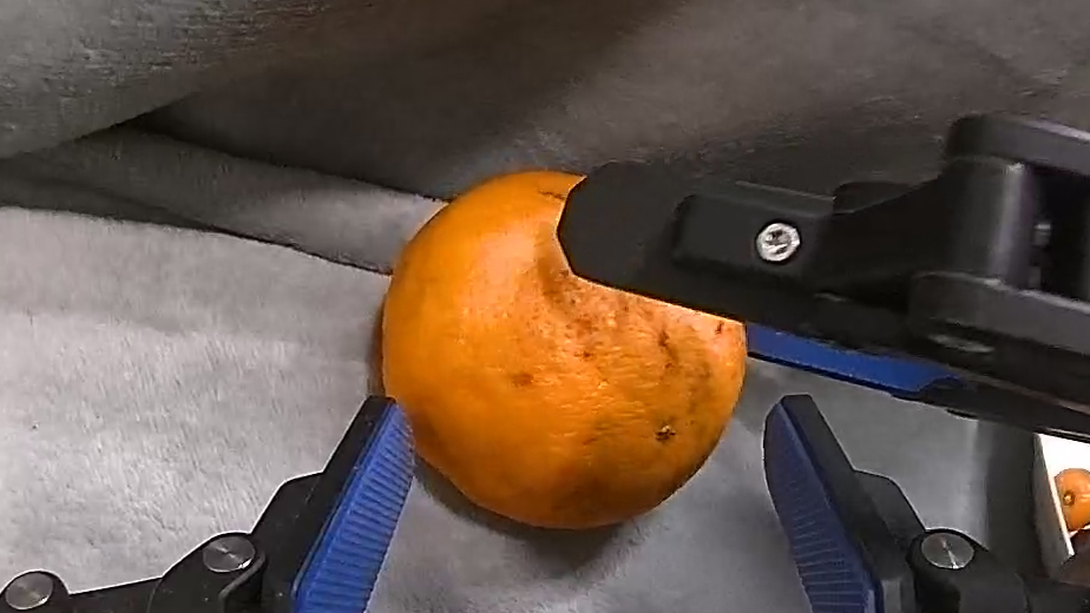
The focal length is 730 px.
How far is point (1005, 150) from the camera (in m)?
0.052
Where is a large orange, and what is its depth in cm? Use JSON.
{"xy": [570, 404], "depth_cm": 11.5}
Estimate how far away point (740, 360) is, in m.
0.138
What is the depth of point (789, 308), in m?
0.080
